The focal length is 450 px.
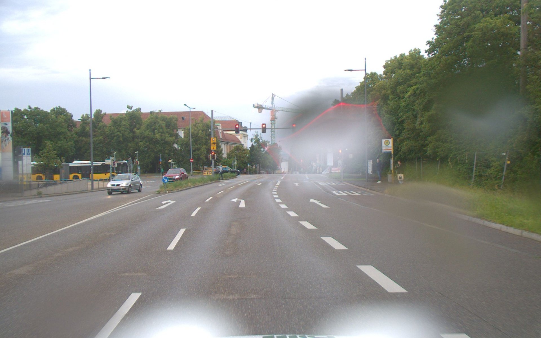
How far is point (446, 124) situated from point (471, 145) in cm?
338

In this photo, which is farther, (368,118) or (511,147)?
(368,118)

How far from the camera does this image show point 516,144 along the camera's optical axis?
18.7 metres

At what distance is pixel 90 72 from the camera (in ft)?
133

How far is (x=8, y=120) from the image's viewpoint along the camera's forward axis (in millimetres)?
63036

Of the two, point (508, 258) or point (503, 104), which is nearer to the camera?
point (508, 258)

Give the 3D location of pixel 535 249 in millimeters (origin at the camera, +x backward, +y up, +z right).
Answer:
(-8423, -1478, 4827)

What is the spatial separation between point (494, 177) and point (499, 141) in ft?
6.43

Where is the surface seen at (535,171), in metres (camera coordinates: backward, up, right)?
(-19.97, -0.22, 11.45)

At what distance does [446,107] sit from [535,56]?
9479 millimetres

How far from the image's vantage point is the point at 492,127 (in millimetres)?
26435

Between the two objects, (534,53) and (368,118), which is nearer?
(534,53)

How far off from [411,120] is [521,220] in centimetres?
2467

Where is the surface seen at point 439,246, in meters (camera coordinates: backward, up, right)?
(-8.67, -1.46, 3.15)

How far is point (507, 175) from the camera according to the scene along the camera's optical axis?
73.1ft

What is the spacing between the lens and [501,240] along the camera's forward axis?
9591 millimetres

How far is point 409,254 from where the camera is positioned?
26.1 feet

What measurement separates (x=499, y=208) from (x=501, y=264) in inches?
224

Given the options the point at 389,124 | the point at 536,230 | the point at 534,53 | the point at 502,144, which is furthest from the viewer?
the point at 389,124

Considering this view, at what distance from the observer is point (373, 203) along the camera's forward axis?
19086mm

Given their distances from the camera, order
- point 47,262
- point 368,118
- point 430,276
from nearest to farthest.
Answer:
1. point 430,276
2. point 47,262
3. point 368,118

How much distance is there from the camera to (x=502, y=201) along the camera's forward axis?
13595mm

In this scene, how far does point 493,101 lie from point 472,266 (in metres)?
21.3
